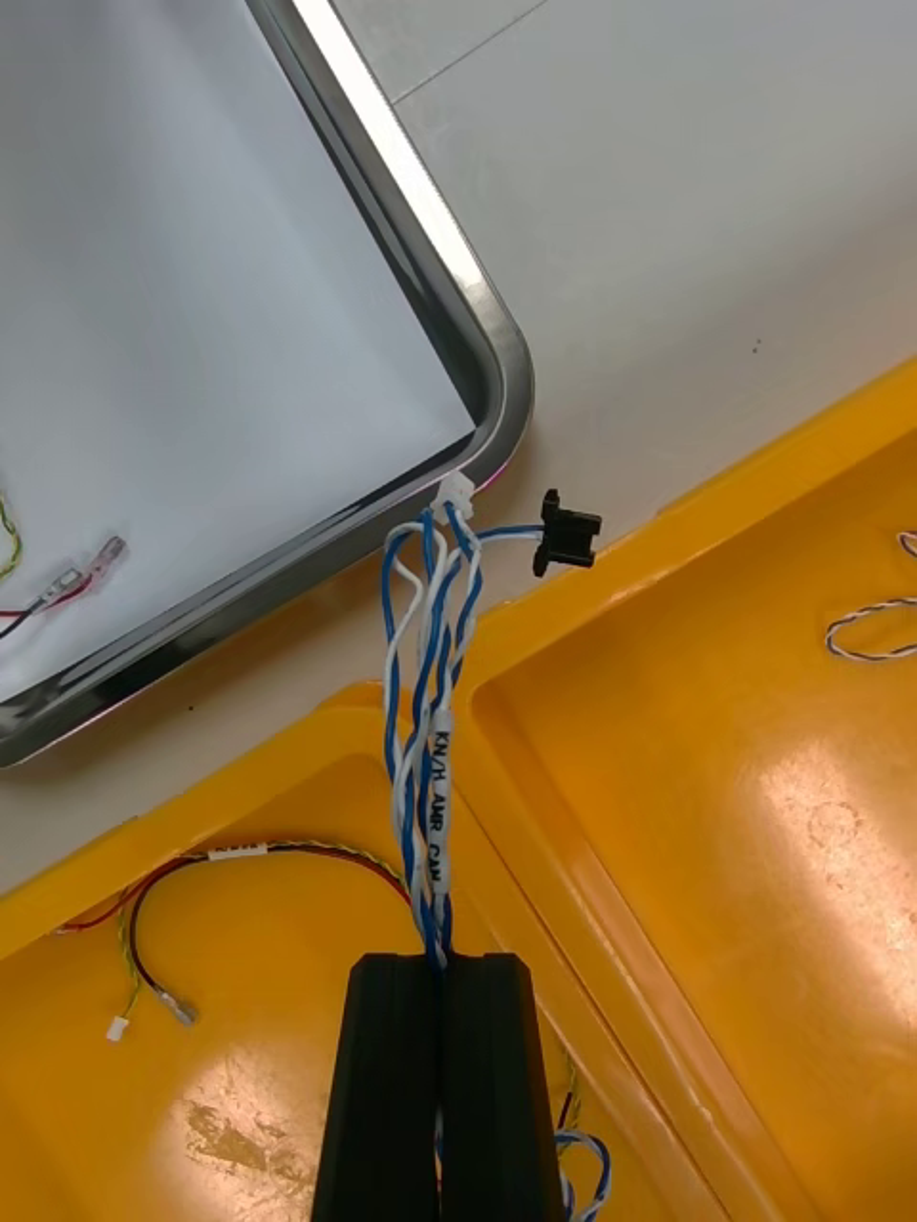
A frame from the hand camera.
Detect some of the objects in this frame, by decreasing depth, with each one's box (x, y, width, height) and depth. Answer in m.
yellow plastic bin: [0, 691, 724, 531]; 0.311 m
yellow plastic bin: [455, 363, 462, 859]; 0.288 m
white paper sheet: [0, 0, 472, 699]; 0.271 m
metal tray: [0, 0, 533, 766]; 0.248 m

